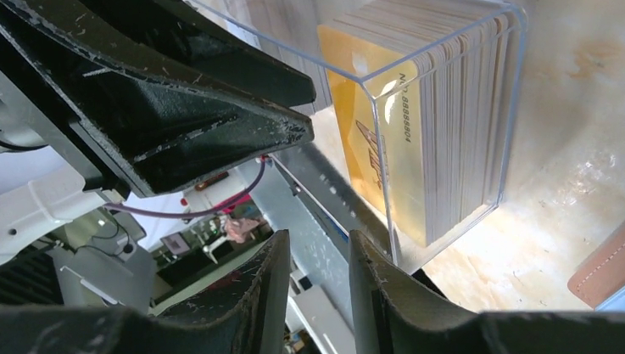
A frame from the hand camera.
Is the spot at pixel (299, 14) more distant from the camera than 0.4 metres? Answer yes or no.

no

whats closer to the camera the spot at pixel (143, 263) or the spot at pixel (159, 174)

the spot at pixel (159, 174)

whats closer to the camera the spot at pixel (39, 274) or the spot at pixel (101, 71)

the spot at pixel (101, 71)

